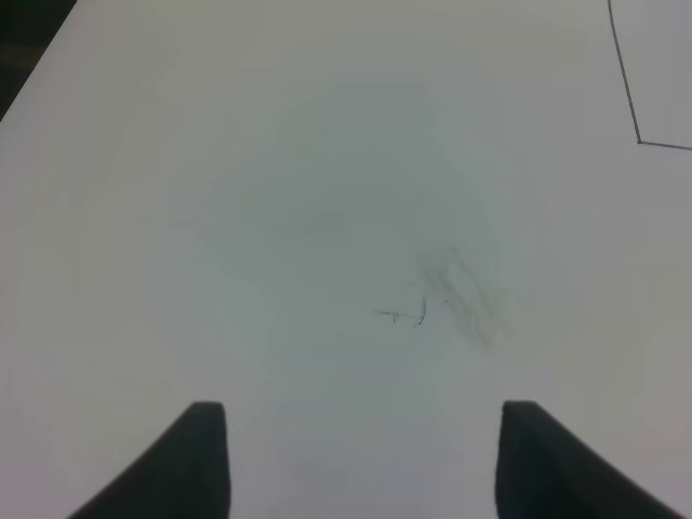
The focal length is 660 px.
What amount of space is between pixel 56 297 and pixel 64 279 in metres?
0.013

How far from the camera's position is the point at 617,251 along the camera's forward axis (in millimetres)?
442

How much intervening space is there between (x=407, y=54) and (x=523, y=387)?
0.299 meters

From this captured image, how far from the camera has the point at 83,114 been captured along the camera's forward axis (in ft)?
1.630

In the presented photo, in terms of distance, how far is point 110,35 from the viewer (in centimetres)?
55.0

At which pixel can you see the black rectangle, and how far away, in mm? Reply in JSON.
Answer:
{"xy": [639, 141], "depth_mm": 501}

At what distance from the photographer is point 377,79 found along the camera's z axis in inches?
20.90

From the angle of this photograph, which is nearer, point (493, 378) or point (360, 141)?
point (493, 378)

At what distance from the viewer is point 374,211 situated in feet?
1.491

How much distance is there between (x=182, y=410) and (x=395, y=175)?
0.219 meters

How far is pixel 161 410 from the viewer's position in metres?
0.369

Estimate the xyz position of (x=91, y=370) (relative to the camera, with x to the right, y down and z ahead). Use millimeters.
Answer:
(-146, 66, 381)

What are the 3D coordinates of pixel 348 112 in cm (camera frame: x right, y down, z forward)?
(0.3, -11.0, 50.8)

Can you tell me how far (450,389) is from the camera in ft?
1.253

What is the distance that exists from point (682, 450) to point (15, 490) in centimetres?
35.8

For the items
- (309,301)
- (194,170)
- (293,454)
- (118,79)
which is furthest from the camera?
(118,79)

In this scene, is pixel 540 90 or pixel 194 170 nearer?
pixel 194 170

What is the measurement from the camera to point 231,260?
42.7 centimetres
